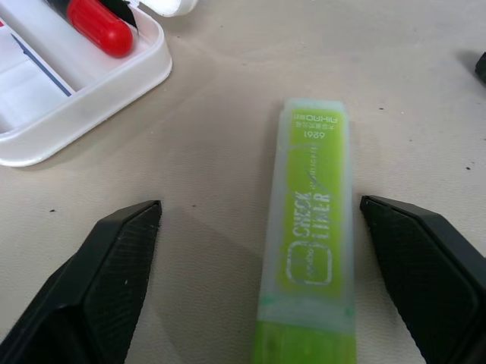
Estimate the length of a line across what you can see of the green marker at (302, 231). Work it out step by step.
Real size: about 2.4 cm
Edge pixels: (266, 231), (351, 231)
Apparent size = 351 - 266 = 85 px
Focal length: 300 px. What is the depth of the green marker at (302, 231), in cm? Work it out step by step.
Depth = focal length * real size / apparent size = 300 * 2.4 / 85 = 8.5 cm
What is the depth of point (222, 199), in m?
0.104
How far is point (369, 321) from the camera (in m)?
0.084
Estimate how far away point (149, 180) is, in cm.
10.9
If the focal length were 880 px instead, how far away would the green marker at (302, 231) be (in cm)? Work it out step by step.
Depth = focal length * real size / apparent size = 880 * 2.4 / 85 = 24.8 cm
